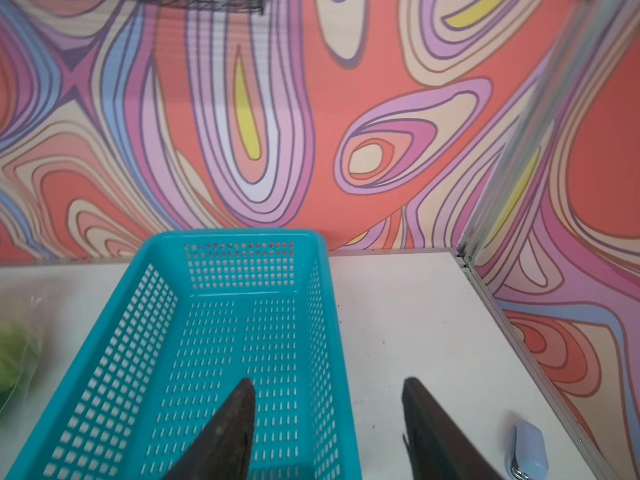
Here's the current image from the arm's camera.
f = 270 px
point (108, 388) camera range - 11.3 in
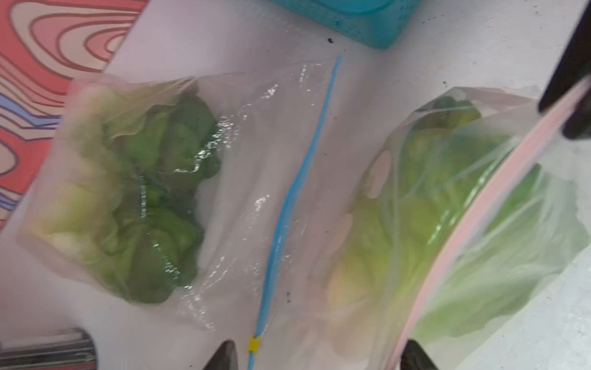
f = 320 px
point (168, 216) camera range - 12.1 in
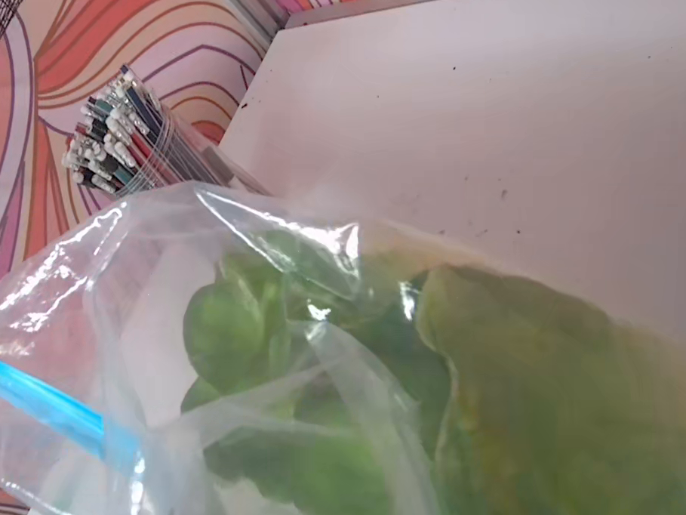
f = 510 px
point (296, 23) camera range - 24.4 in
